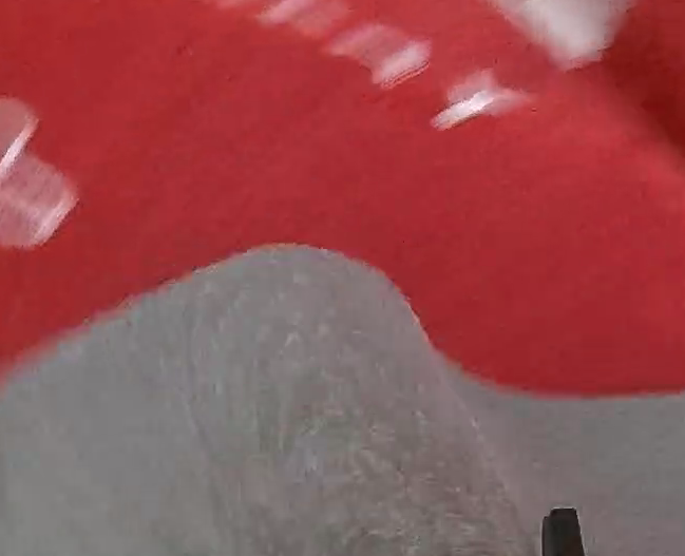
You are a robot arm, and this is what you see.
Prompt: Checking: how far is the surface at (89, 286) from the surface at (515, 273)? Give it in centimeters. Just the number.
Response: 14.6

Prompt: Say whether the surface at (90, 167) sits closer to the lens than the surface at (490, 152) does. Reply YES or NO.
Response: YES.

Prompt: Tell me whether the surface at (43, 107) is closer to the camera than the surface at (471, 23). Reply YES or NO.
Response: YES.

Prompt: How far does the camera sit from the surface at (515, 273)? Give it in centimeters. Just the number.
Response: 22.8

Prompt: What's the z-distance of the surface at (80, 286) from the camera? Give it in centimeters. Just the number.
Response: 19.3

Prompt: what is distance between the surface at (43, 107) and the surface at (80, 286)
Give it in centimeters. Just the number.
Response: 7.7

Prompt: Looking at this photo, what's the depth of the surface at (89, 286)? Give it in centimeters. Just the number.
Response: 19.3

